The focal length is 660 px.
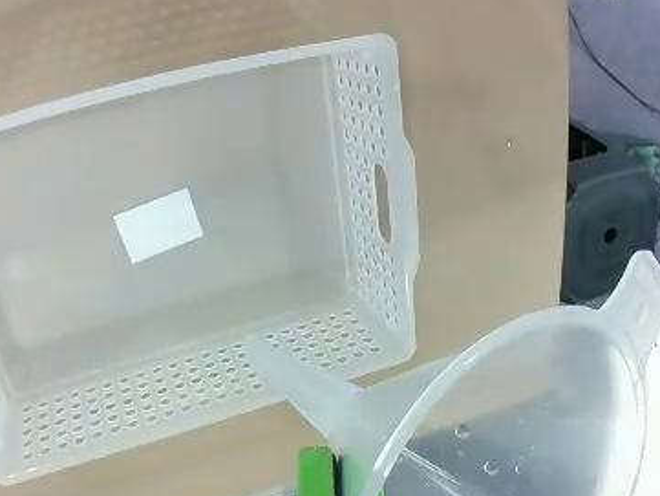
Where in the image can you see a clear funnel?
(516,423)

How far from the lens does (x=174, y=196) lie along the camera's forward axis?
1.365 ft

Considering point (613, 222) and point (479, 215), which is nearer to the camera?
point (479, 215)

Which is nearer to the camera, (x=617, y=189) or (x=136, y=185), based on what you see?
(x=136, y=185)

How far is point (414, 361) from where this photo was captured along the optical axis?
1.754 ft

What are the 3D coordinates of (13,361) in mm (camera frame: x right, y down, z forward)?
(-216, 73, 412)

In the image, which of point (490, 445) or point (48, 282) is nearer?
point (490, 445)

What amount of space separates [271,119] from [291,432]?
250 mm

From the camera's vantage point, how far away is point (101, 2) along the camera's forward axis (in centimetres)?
35.6

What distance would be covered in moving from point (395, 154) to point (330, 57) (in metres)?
0.085

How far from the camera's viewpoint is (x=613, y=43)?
173.3 centimetres

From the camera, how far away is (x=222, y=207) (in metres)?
0.431

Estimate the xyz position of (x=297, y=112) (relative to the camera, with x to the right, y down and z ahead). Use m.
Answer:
(-0.021, -0.088, 0.426)

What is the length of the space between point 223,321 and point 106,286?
0.088 m

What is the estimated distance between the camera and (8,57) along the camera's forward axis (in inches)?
13.65

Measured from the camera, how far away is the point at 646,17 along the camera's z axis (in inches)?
68.54

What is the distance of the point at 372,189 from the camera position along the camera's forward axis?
42.7cm

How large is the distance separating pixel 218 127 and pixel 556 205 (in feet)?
0.959
